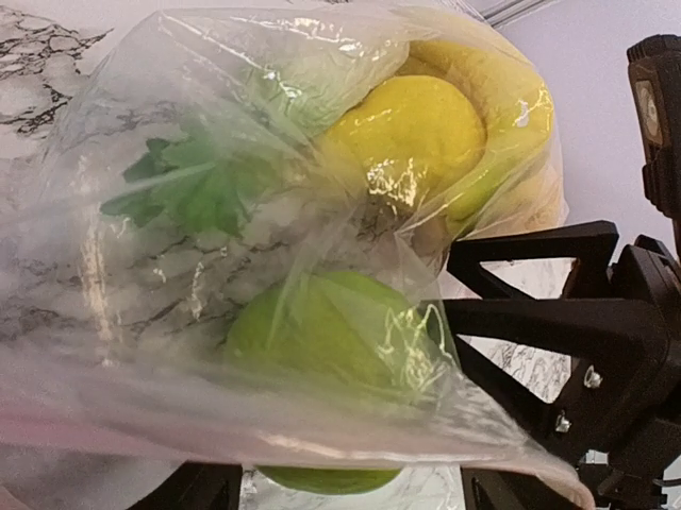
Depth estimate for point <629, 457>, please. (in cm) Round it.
8

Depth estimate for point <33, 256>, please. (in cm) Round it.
8

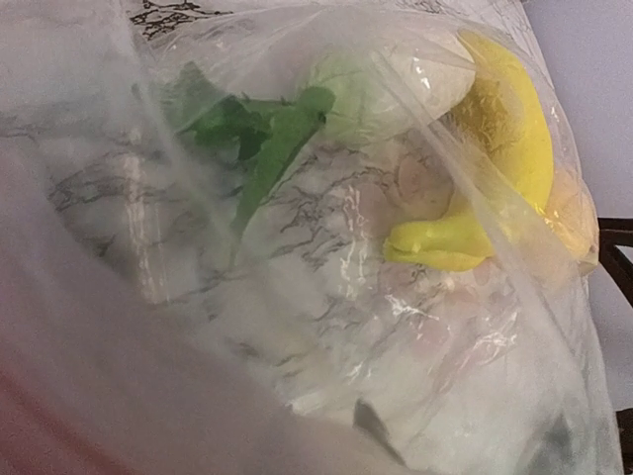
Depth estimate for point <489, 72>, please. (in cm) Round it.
15

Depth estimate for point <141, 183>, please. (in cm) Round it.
10

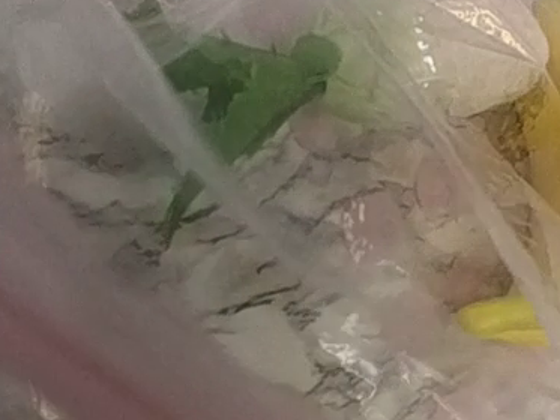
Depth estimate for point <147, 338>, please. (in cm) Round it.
12

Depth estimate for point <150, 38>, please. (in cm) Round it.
14

